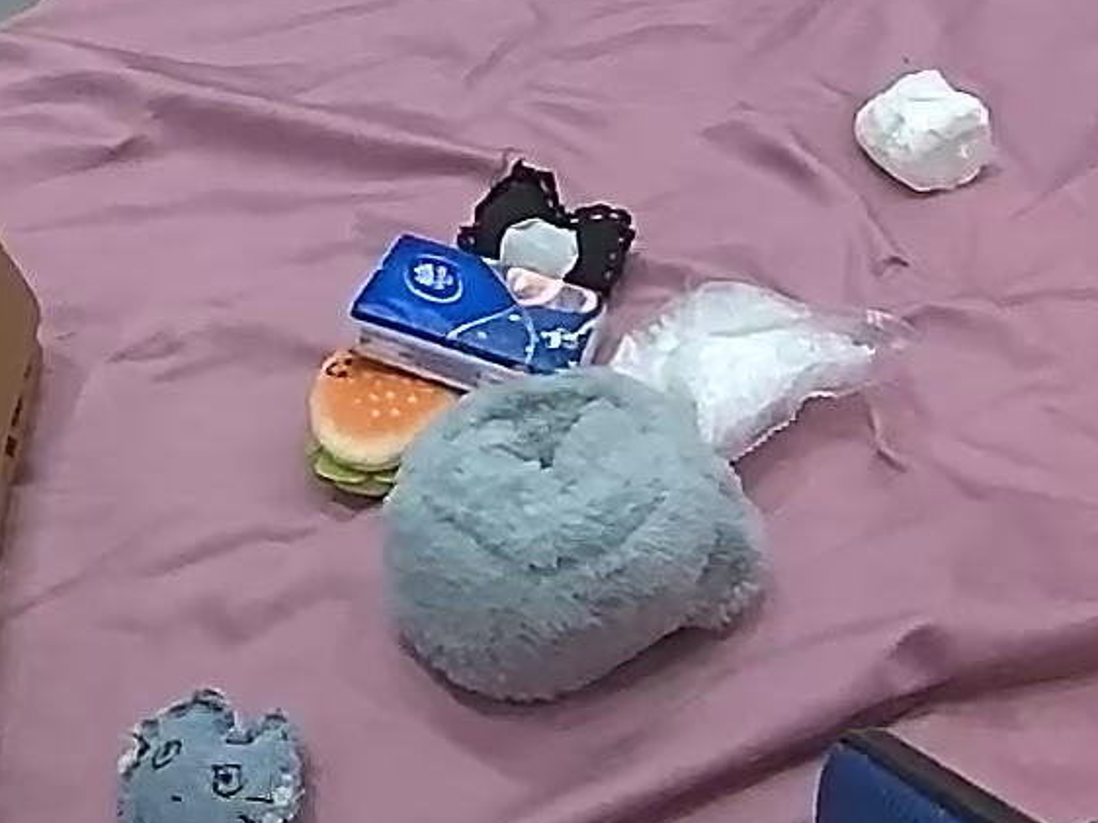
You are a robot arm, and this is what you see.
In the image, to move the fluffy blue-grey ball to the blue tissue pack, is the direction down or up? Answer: Up.
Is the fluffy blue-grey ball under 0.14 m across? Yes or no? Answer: Yes.
